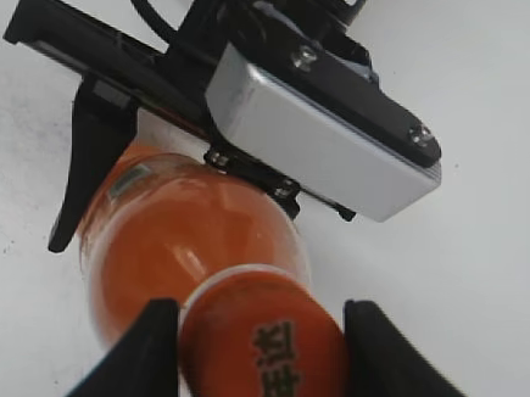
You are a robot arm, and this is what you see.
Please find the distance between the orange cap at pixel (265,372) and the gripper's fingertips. 1.8 centimetres.
